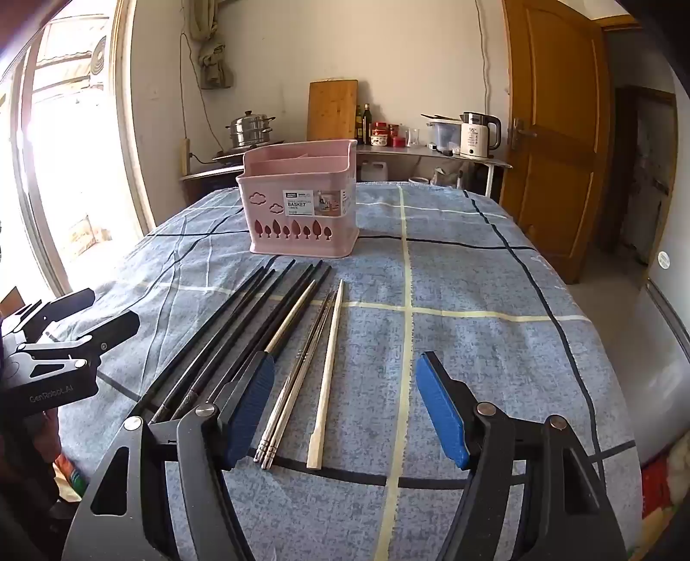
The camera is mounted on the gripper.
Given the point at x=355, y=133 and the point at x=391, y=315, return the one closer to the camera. The point at x=391, y=315, I think.
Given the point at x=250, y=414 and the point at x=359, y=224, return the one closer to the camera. The point at x=250, y=414, I think.
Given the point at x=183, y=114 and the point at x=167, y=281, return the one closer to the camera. The point at x=167, y=281, I think.
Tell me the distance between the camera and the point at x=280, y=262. Approximately 13.0 inches.
